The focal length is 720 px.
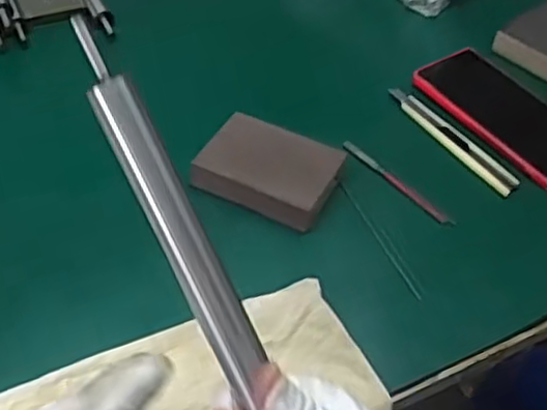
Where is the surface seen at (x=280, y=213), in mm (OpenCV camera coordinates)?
(5, 6, 516)

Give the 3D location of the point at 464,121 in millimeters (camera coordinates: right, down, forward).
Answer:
(160, -70, 602)

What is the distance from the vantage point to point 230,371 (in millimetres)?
304

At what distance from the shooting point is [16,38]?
63.2 centimetres

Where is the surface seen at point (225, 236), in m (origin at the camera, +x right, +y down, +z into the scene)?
(-0.037, 0.024, 0.563)

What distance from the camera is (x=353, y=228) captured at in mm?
544

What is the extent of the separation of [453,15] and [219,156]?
0.351m

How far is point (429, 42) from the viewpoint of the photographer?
30.89 inches

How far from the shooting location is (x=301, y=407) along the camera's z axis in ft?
0.970

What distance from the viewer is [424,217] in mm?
542

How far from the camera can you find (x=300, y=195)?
1.675 ft

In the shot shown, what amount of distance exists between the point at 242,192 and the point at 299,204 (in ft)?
0.145

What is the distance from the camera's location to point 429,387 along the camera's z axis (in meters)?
0.459

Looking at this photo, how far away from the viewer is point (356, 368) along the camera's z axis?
17.48 inches
